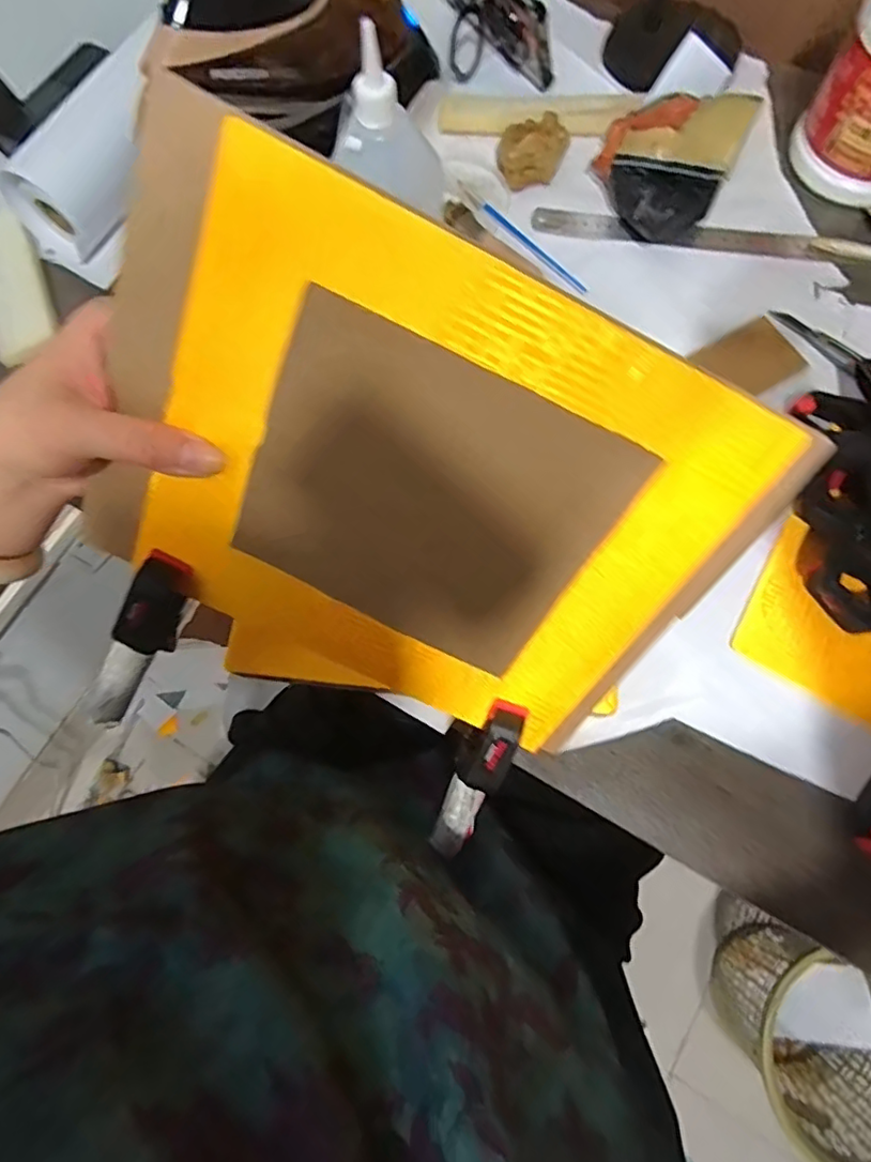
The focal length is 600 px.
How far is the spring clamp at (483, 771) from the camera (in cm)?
33.6
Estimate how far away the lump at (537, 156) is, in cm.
52.2
